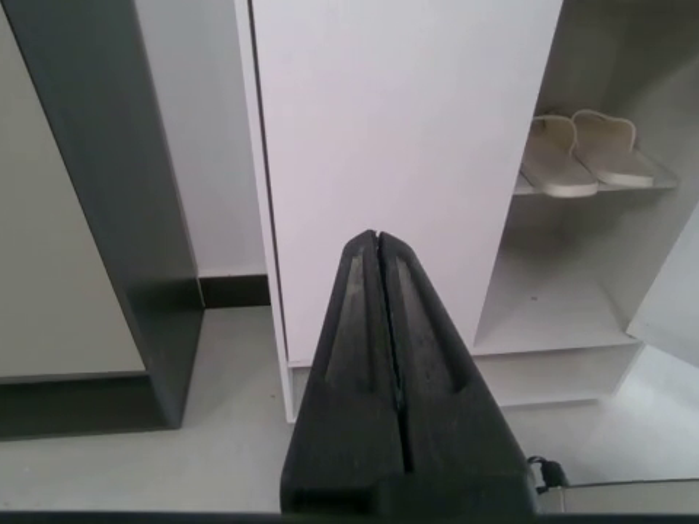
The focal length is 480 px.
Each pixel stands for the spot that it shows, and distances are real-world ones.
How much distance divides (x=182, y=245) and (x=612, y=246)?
660 millimetres

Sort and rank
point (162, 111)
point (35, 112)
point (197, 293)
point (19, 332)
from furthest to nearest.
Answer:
point (197, 293), point (162, 111), point (19, 332), point (35, 112)

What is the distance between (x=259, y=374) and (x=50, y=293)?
14.44 inches

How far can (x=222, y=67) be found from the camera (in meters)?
0.655

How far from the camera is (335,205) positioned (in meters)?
0.486

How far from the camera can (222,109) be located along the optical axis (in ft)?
2.264

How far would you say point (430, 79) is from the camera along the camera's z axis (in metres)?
0.418

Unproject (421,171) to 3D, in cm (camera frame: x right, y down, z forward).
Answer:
(6.9, -8.9, 47.2)

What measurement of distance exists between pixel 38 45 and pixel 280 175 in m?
0.217

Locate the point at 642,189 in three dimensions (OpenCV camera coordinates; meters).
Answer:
(0.386, -0.095, 0.643)

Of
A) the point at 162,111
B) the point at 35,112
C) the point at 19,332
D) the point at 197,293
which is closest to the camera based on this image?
the point at 35,112

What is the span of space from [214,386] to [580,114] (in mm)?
673

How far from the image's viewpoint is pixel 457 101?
433 mm

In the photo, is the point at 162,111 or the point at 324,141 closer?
the point at 324,141

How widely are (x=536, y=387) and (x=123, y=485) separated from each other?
0.619m

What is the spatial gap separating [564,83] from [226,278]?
0.636 meters

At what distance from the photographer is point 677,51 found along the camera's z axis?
58.1cm

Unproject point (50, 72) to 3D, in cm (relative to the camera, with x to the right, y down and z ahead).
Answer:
(-24.7, -15.7, 38.9)

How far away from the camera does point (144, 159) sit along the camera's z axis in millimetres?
605

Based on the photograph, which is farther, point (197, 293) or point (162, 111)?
point (197, 293)

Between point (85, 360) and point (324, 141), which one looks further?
point (85, 360)

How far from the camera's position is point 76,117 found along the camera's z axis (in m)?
0.432

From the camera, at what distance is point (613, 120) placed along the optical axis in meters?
0.633
